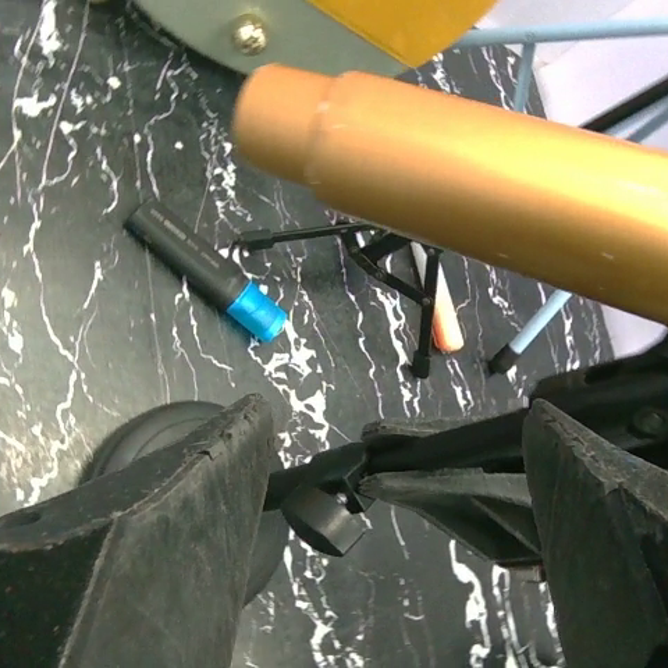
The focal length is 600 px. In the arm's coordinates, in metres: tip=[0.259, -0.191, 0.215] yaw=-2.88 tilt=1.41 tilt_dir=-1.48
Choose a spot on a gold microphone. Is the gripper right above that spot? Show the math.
Gold microphone: pixel (622, 221)
Where the gripper would land: (81, 511)
Gap right in the image ≈ -0.010 m (measured in the arm's xy plane; from this camera angle, the point appears right of the landing spot)
Gap up in the image ≈ 0.017 m
Image right, in the arm's axes = (cos(yaw), sin(yaw)) = (cos(-2.88), sin(-2.88)) = (-0.966, -0.259)
Image up, in the arm's axes = (-sin(yaw), cos(yaw)) = (0.259, -0.966)
Move = gap right * image right + gap up * image up = -0.010 * (-0.966, -0.259) + 0.017 * (0.259, -0.966) = (0.014, -0.014) m
Target = tip + move = (0.259, -0.191) + (0.014, -0.014) = (0.273, -0.205) m
Length of the move = sqrt(0.014^2 + (-0.014)^2) = 0.01980 m
Lined up (within 0.02 m)? 0.01980 < 0.02, so yes
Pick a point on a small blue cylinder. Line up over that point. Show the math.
Small blue cylinder: pixel (253, 309)
Where the gripper would land: (81, 511)
Gap right in the image ≈ 0.063 m
Gap up in the image ≈ 0.125 m
Image right, in the arm's axes = (cos(yaw), sin(yaw)) = (cos(-2.88), sin(-2.88)) = (-0.966, -0.259)
Image up, in the arm's axes = (-sin(yaw), cos(yaw)) = (0.259, -0.966)
Move = gap right * image right + gap up * image up = 0.063 * (-0.966, -0.259) + 0.125 * (0.259, -0.966) = (-0.028, -0.137) m
Target = tip + move = (0.259, -0.191) + (-0.028, -0.137) = (0.231, -0.328) m
Length of the move = sqrt((-0.028)^2 + (-0.137)^2) = 0.140 m
Lined up before moving (within 0.02 m)? 0.140 >= 0.02, so no
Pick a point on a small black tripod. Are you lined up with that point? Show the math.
Small black tripod: pixel (258, 240)
Where the gripper would land: (81, 511)
Gap right in the image ≈ 0.061 m
Gap up in the image ≈ 0.173 m
Image right, in the arm's axes = (cos(yaw), sin(yaw)) = (cos(-2.88), sin(-2.88)) = (-0.966, -0.259)
Image up, in the arm's axes = (-sin(yaw), cos(yaw)) = (0.259, -0.966)
Move = gap right * image right + gap up * image up = 0.061 * (-0.966, -0.259) + 0.173 * (0.259, -0.966) = (-0.014, -0.183) m
Target = tip + move = (0.259, -0.191) + (-0.014, -0.183) = (0.245, -0.374) m
Length of the move = sqrt((-0.014)^2 + (-0.183)^2) = 0.184 m
Lined up (within 0.02 m)? 0.184 >= 0.02, so no
